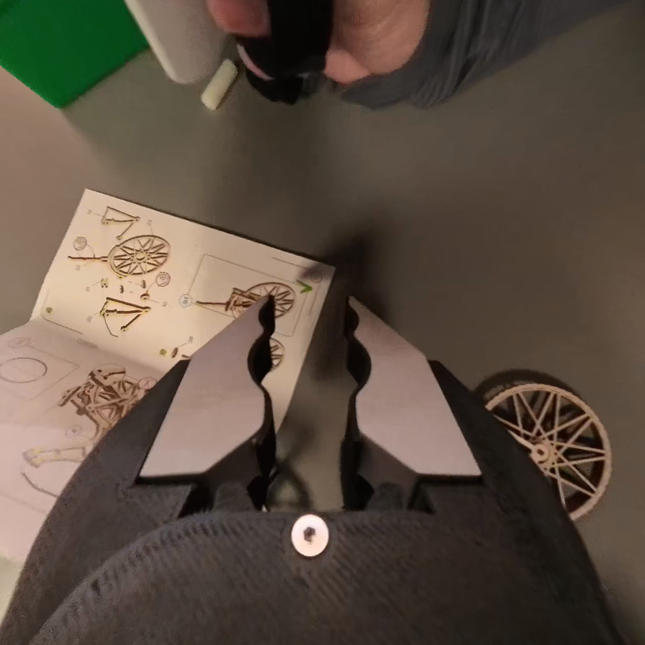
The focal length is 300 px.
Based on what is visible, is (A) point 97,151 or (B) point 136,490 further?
(A) point 97,151

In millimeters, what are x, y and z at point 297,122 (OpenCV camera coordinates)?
(-16, -120, 184)

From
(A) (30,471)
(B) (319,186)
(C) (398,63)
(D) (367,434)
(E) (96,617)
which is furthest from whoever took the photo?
(B) (319,186)

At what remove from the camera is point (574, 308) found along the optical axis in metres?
0.162

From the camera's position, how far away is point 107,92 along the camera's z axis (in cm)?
19.3

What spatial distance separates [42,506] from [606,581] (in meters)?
0.252

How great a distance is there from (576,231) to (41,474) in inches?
11.06

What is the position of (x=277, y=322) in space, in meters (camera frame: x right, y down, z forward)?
(-0.026, 0.000, 0.168)

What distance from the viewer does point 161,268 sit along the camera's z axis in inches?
6.90

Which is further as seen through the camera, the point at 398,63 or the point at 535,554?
the point at 398,63

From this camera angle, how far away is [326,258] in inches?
6.78

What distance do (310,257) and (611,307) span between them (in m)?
0.160

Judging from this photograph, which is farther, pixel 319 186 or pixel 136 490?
pixel 319 186

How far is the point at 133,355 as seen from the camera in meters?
0.169

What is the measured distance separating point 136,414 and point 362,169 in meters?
0.168

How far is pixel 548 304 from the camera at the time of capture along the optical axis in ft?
0.535

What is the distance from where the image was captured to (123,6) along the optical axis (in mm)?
169

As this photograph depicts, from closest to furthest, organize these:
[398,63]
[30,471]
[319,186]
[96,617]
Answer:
1. [96,617]
2. [30,471]
3. [398,63]
4. [319,186]

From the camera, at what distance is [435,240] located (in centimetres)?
17.1

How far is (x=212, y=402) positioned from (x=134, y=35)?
238 mm

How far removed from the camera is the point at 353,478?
0.156 meters

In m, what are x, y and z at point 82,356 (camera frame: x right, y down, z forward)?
(-0.136, 0.019, 0.165)

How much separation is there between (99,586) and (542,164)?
0.780ft
